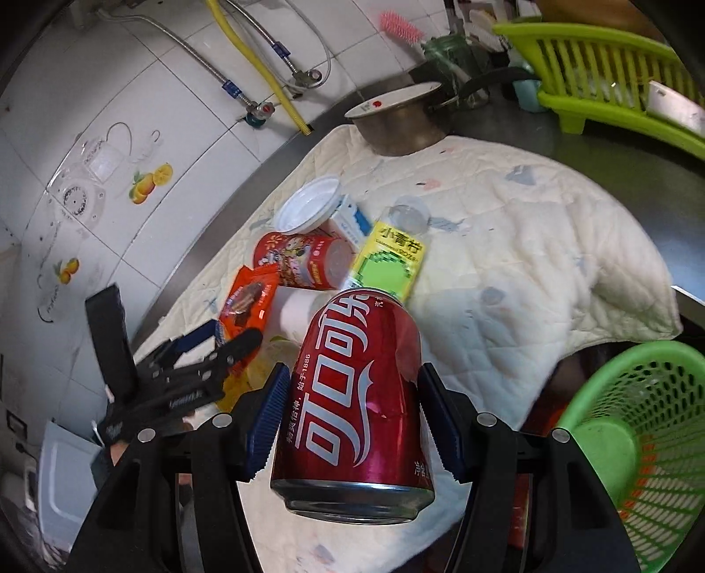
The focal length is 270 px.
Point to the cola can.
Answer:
(357, 397)

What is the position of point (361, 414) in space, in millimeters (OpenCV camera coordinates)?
(4, 40, 90)

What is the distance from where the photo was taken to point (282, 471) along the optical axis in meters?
0.08

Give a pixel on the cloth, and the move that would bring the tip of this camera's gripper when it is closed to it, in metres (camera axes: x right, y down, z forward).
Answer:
(529, 246), offset (0.155, -0.083, 0.069)

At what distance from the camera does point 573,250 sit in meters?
0.17

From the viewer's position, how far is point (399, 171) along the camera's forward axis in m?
0.39

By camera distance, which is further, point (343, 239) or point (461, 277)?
point (343, 239)

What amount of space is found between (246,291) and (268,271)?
3.1 cm

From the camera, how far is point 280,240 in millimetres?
308

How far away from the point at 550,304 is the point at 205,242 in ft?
1.76

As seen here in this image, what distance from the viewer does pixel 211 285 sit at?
48.2 centimetres

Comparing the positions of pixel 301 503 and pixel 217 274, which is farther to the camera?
pixel 217 274

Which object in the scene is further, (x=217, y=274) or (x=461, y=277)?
(x=217, y=274)

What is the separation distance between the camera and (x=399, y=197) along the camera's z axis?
0.35 meters

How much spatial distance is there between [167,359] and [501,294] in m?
0.31

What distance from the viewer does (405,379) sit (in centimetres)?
10.6

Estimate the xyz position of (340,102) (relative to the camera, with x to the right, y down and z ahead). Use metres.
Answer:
(-0.025, -0.457, 0.508)

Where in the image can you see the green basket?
[635, 423]

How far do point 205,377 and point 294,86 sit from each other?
56.8 centimetres

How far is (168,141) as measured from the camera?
0.36m
